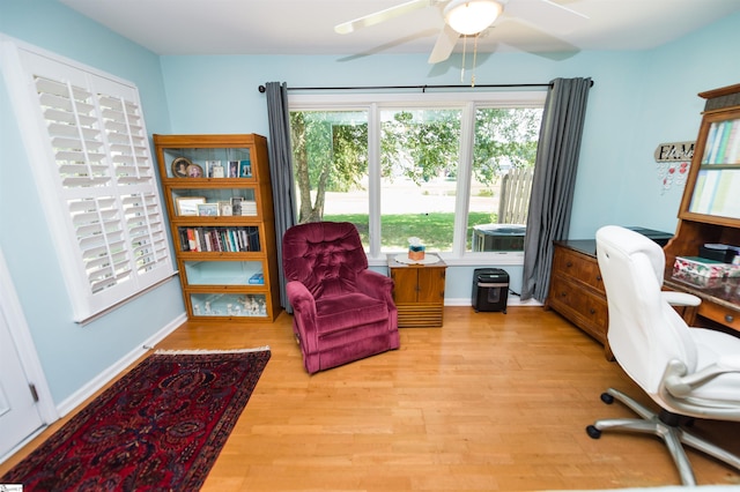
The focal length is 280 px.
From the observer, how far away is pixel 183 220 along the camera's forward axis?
261 cm

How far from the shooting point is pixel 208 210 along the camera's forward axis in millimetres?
2635

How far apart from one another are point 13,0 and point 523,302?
4310 millimetres

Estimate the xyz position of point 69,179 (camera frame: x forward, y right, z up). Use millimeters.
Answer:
(1763, -1865, 413)

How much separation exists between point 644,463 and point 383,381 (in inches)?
54.7

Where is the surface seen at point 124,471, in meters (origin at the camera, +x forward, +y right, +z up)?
(1.38, -1.19, -1.10)

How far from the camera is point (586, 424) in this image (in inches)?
63.7

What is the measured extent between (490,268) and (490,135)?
1.35 m

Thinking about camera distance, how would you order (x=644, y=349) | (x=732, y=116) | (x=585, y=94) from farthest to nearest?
(x=585, y=94) → (x=732, y=116) → (x=644, y=349)

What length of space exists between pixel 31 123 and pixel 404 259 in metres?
2.59

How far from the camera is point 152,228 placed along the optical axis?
7.90 ft

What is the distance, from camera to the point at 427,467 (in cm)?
139

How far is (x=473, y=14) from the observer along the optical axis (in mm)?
1145

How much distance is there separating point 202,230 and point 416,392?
7.72 feet

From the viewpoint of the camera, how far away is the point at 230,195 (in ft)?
9.10

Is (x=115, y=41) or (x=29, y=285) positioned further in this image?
(x=115, y=41)

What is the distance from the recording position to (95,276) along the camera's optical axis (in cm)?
190

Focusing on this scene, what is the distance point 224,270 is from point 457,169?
265cm

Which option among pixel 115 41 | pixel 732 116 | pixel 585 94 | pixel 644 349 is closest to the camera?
pixel 644 349

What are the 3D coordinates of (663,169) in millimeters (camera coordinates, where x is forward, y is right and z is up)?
(2447, 2530, 664)

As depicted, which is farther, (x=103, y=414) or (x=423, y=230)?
(x=423, y=230)

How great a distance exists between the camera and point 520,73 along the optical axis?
2.61 meters

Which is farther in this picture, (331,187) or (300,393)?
(331,187)
